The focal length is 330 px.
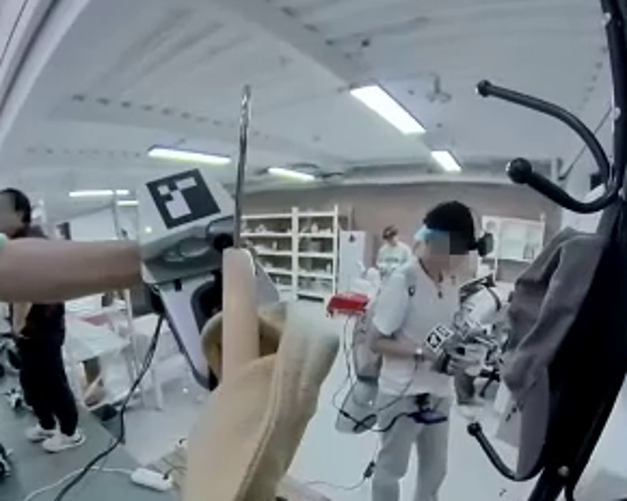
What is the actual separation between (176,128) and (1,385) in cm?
324.2

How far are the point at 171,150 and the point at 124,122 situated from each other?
2.677ft

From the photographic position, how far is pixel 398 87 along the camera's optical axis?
2.836 metres

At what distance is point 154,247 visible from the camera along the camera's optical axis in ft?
0.823

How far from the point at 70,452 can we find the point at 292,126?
3.874m

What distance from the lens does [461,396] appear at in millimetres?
2905

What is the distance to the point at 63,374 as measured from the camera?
1.464m

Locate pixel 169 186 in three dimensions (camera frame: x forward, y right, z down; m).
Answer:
(0.269, -0.121, -0.059)

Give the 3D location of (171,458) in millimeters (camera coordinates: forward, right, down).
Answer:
(1588, -839, 1260)

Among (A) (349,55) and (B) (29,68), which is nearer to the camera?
(B) (29,68)

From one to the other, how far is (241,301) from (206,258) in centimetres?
17.1

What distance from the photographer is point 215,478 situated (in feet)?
0.241

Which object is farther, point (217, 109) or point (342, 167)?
point (342, 167)

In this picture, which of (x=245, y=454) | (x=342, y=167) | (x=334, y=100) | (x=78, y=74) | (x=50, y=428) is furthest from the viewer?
(x=342, y=167)

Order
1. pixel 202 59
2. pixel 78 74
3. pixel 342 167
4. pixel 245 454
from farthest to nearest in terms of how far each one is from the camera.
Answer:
pixel 342 167 → pixel 202 59 → pixel 78 74 → pixel 245 454

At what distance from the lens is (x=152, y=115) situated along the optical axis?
10.373 ft

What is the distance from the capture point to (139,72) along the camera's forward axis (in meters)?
2.334

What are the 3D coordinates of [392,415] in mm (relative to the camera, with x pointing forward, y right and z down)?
(1263, 356, 669)

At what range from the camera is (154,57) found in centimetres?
216.6

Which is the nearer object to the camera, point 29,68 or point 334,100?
point 29,68

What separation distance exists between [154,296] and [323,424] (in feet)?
8.200

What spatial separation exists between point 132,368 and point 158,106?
2.619 m

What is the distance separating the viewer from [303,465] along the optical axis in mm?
1866
